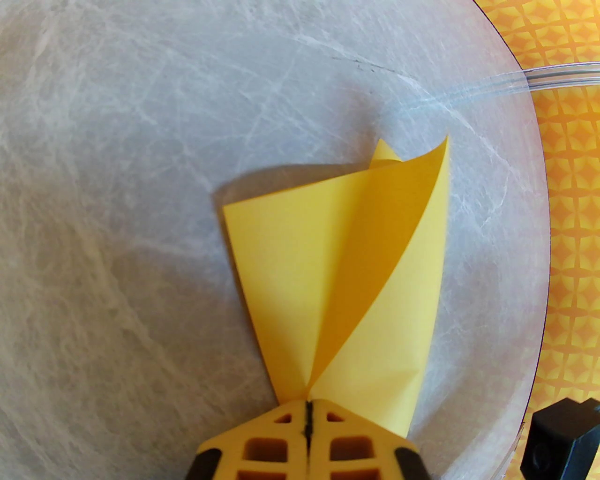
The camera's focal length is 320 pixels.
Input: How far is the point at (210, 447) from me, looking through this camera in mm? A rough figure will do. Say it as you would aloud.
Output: Sixty-one millimetres
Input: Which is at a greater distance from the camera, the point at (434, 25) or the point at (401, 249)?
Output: The point at (434, 25)
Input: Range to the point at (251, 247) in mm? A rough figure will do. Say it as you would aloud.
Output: Eighty-one millimetres
